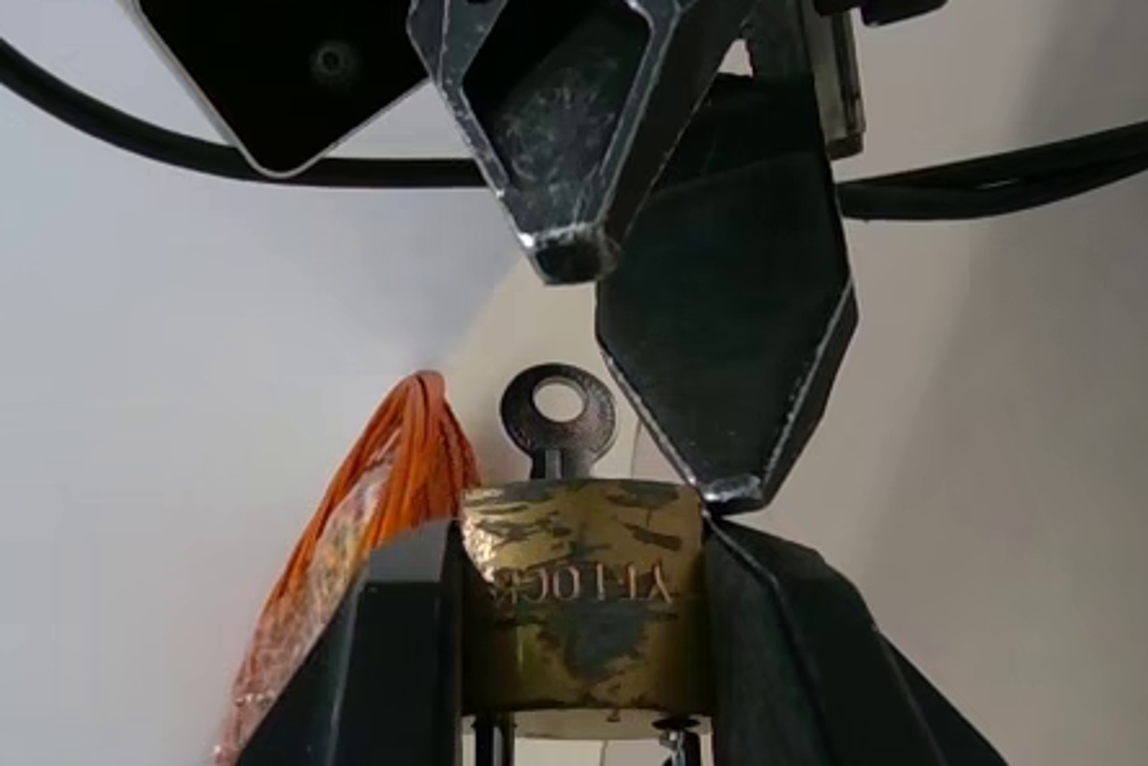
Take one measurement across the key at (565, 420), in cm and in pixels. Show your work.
True size ≈ 1.2 cm
Edge pixels: (502, 420), (616, 420)
Size in pixels = 616 − 502 = 114 px
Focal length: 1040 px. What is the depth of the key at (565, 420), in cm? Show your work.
Depth = focal length × true size / size in pixels = 1040 × 1.2 / 114 = 10.9 cm
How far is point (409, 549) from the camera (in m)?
0.093
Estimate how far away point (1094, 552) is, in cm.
20.3
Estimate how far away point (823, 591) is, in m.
0.078
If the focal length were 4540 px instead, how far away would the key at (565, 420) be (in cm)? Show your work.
Depth = focal length × true size / size in pixels = 4540 × 1.2 / 114 = 47.8 cm
